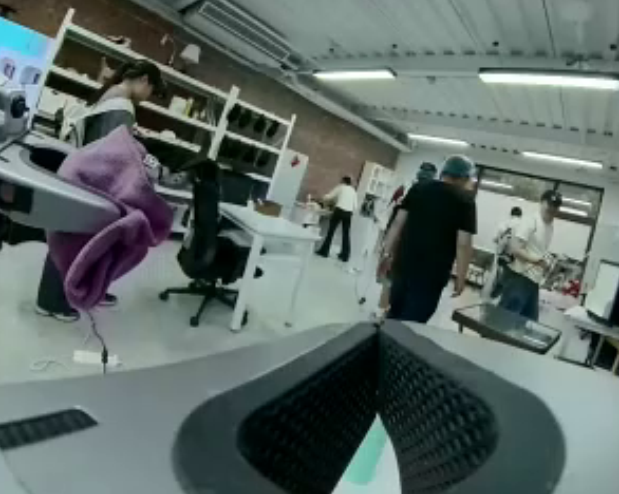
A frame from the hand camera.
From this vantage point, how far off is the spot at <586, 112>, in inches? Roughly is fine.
105 inches
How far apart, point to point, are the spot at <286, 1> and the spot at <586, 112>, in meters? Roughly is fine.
3.75 meters
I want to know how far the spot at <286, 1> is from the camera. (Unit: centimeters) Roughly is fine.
275 centimeters
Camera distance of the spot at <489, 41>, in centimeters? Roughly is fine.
220 centimeters
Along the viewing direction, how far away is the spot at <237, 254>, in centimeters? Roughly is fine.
251 centimeters
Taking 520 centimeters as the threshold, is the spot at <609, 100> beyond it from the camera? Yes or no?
No
